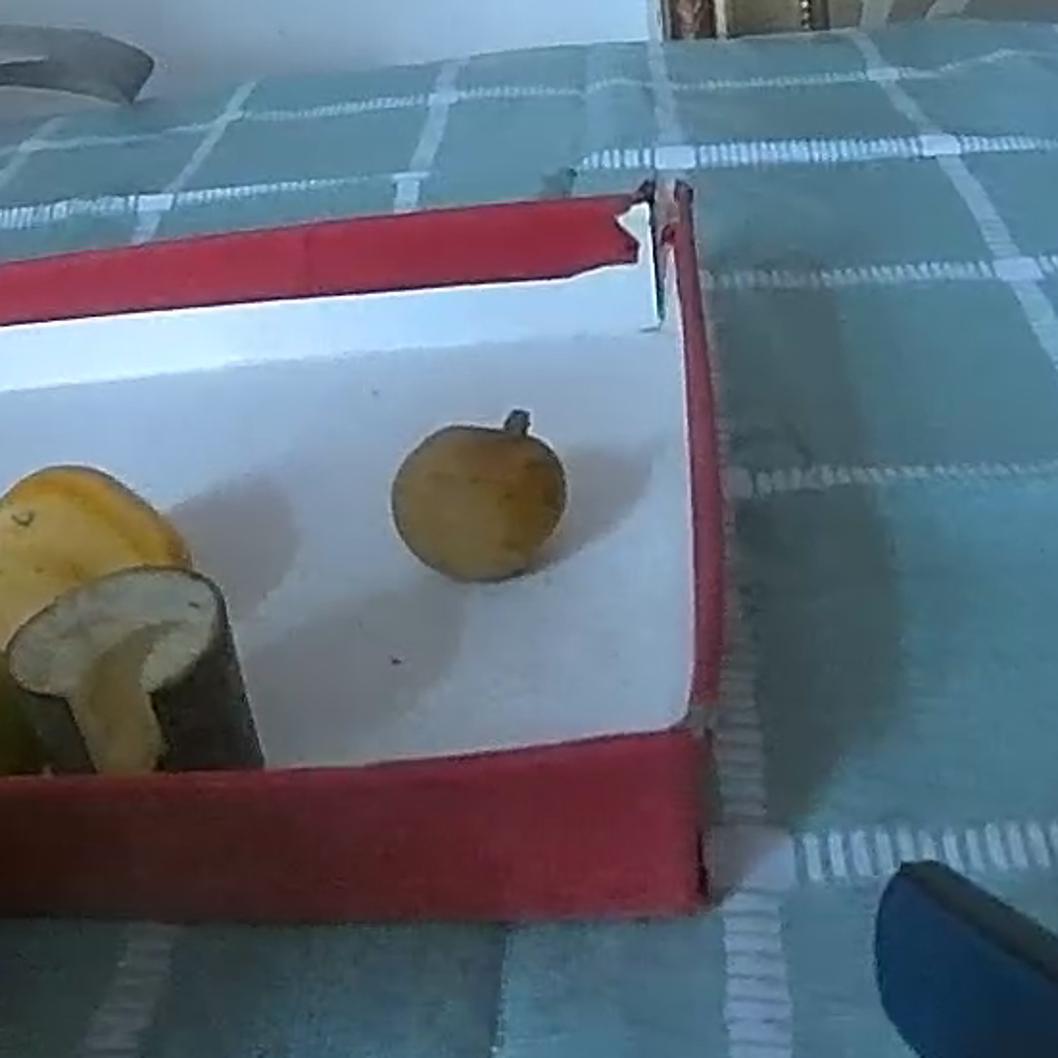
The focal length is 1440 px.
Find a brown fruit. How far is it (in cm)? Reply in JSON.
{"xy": [475, 492], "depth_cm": 25.7}
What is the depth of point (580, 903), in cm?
19.6
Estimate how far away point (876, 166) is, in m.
0.445
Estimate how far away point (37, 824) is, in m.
0.195
